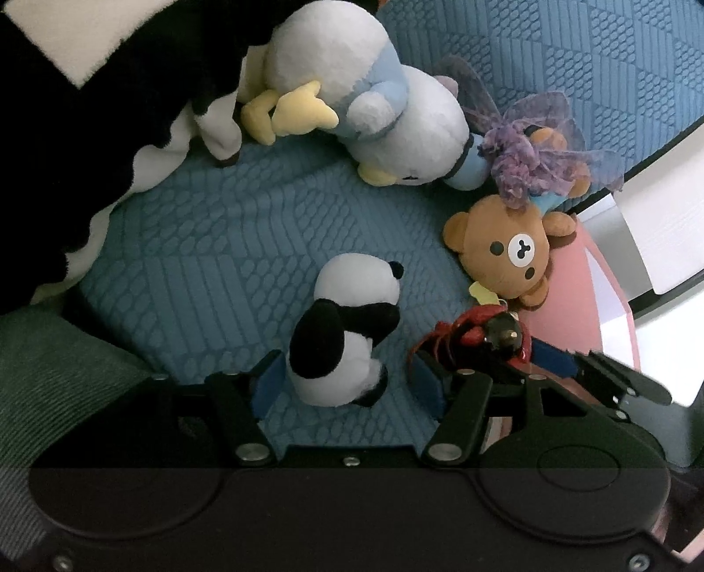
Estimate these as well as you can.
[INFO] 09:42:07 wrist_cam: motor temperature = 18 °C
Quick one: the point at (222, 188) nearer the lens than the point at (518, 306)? yes
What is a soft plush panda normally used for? It is normally used as a toy to cuddle or play with, or as a decoration.
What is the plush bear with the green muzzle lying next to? The bear's muzzle is white, not green, and it lies near a red item with a dark round part.
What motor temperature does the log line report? 18 °C
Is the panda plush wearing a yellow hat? No, the panda plush is not wearing a hat.
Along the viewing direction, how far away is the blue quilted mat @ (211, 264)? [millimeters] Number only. 207
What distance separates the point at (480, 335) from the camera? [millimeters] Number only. 211
